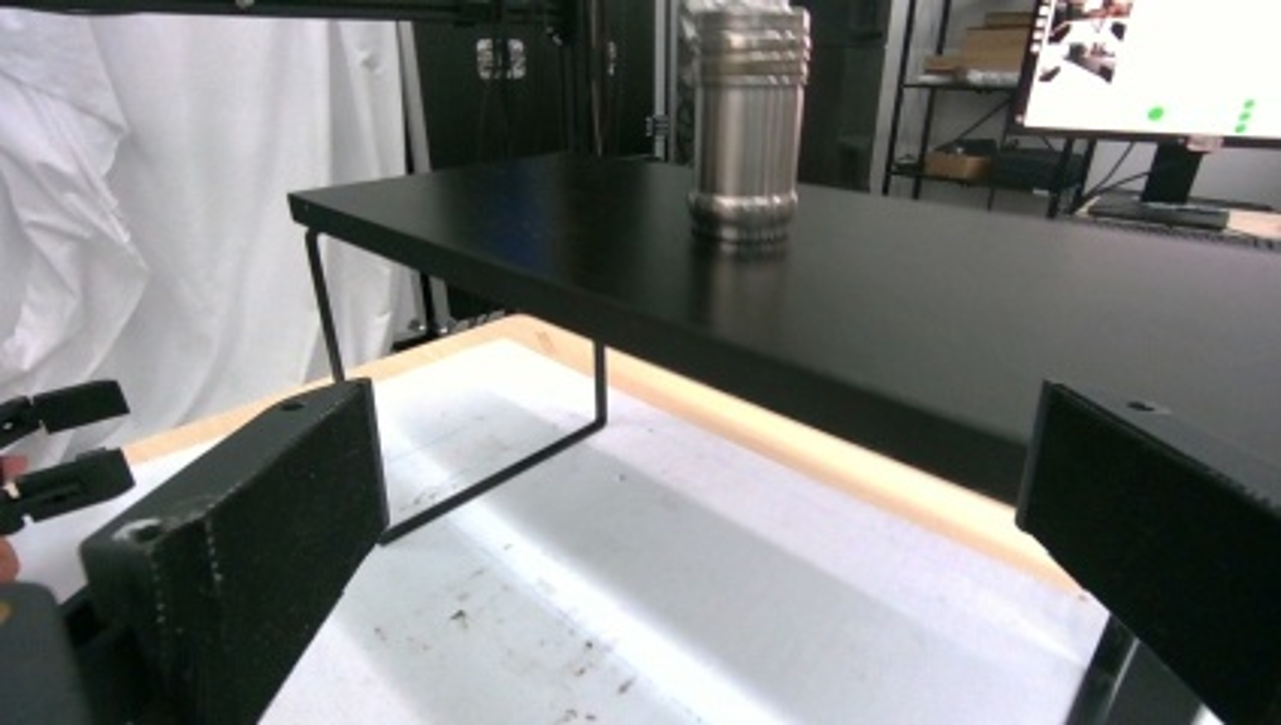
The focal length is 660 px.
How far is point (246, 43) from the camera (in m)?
1.507
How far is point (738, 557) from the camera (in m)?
0.403
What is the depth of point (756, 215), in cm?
24.2
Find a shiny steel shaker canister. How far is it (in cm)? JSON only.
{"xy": [750, 40], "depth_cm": 21.9}
